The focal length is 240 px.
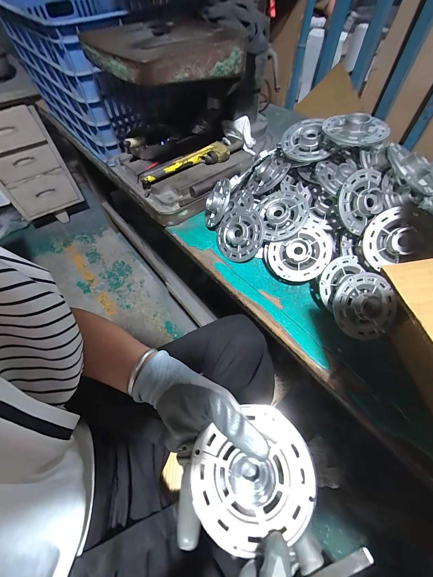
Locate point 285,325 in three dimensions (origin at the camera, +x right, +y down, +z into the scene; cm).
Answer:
(12.4, 6.6, 42.7)

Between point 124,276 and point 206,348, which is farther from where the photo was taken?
point 124,276

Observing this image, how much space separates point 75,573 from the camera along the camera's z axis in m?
0.245

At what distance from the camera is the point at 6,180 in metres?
1.288

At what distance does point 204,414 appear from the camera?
0.223 m

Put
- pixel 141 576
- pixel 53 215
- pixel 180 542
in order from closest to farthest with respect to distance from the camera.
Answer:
pixel 180 542 → pixel 141 576 → pixel 53 215

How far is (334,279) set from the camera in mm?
441

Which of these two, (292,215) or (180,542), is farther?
(292,215)

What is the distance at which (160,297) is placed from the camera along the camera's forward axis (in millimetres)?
1286

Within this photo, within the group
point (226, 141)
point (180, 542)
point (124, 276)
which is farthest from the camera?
point (124, 276)

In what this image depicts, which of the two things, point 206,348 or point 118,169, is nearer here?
point 206,348

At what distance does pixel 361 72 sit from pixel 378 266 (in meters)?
0.788

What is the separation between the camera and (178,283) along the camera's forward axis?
1054 millimetres

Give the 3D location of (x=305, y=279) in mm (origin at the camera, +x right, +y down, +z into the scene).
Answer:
(165, -17, 442)

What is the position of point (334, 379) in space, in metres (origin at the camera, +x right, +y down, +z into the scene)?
(0.187, 0.145, 0.378)

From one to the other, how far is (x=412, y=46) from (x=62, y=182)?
5.296 feet

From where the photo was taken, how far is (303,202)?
460mm

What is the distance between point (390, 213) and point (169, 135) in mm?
572

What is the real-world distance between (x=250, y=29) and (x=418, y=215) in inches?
19.81

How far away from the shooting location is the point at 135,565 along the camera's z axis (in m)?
0.296

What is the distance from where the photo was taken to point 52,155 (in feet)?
4.277

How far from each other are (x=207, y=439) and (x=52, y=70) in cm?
94.6

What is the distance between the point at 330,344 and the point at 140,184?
0.581m
